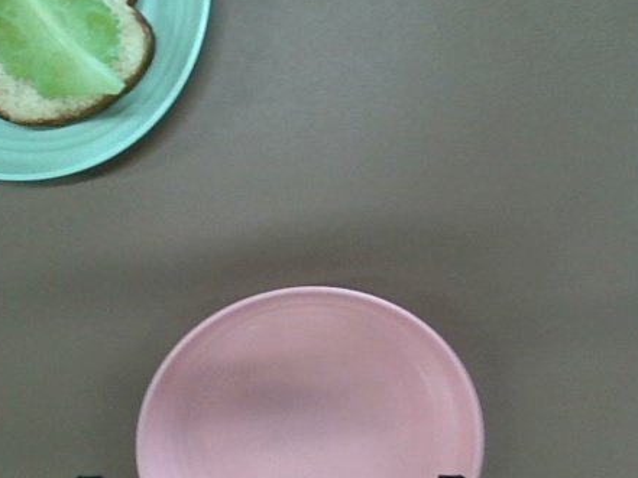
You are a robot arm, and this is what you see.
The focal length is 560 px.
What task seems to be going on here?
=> Probably making a sandwich
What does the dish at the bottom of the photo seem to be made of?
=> Smooth ceramic or plastic
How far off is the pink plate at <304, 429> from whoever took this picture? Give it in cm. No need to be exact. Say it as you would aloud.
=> thirty-four centimetres
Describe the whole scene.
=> An empty pink plate sits at the bottom of the view on a plain grey-brown surface. In the top left corner, part of a teal-green plate holds a slice of bread with a green lettuce leaf on top. The rest of the surface is bare.
